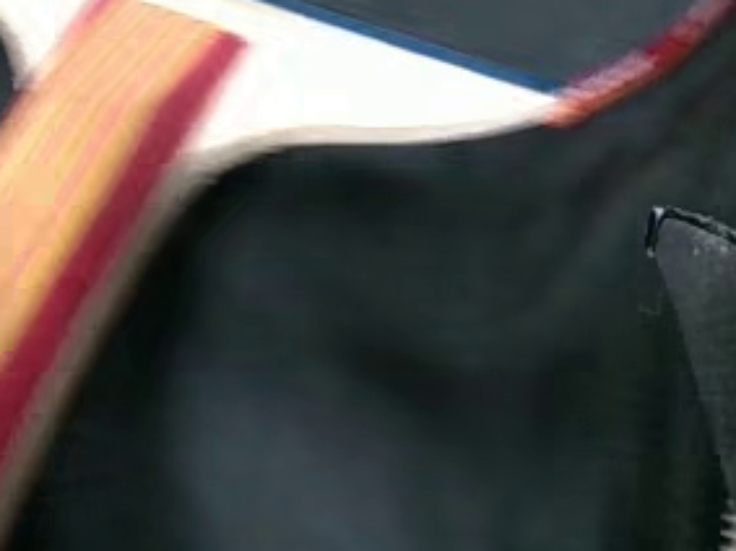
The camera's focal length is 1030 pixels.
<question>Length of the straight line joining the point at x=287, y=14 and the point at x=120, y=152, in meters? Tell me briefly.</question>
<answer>As the crow flies, the point at x=287, y=14 to the point at x=120, y=152 is 0.034 metres.</answer>
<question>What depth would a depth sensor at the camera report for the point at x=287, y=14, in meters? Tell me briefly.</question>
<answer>The point at x=287, y=14 is at a depth of 0.155 metres.</answer>
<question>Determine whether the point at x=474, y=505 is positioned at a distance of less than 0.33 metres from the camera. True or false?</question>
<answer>true</answer>
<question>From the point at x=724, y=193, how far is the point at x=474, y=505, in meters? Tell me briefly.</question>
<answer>The point at x=724, y=193 and the point at x=474, y=505 sit about 0.055 metres from each other.</answer>
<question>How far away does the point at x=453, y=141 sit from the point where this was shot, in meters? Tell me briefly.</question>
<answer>From where the picture was taken, the point at x=453, y=141 is about 0.151 metres away.</answer>
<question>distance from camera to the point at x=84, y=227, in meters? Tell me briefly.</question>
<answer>The point at x=84, y=227 sits 0.142 metres from the camera.</answer>
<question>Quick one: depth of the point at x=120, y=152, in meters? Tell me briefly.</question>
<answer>The distance between the lens and the point at x=120, y=152 is 0.145 metres.</answer>
